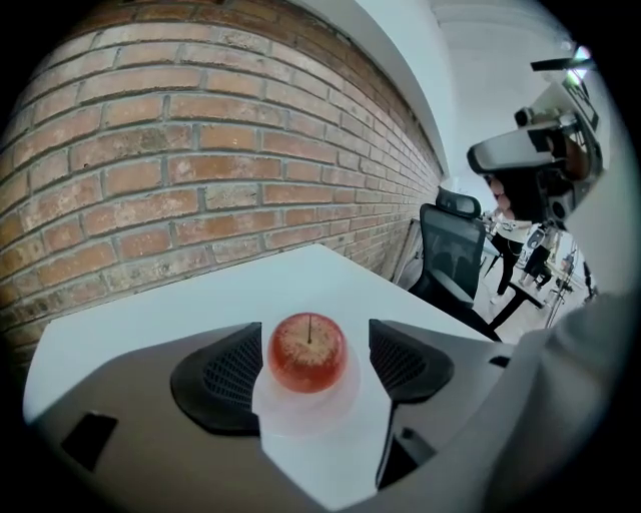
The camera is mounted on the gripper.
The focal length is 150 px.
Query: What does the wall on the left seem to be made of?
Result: Bricks.
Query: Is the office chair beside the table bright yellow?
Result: No, it's black.
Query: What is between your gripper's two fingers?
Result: A red apple.
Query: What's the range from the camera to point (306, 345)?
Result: Roughly 4.4 in
